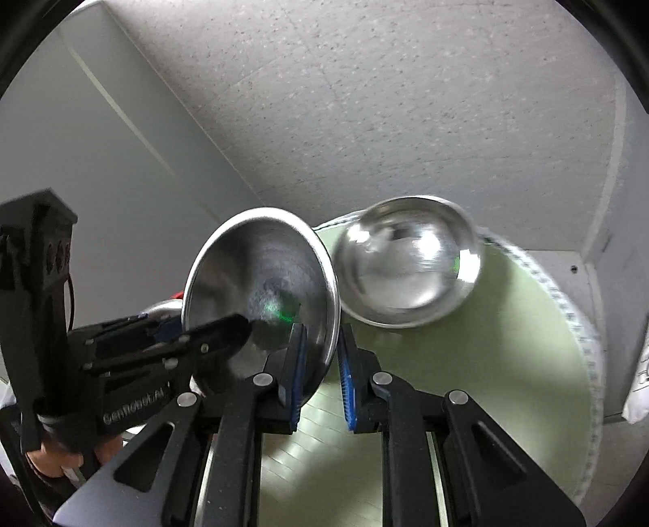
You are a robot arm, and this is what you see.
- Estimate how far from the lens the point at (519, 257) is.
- 8.2in or so.
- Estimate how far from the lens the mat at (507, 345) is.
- 6.6in or so.
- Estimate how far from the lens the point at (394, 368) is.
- 8.1in or so.
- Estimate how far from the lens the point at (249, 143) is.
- 43.1in or so.
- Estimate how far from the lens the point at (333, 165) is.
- 42.4in or so.
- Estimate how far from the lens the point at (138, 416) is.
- 3.5in or so.
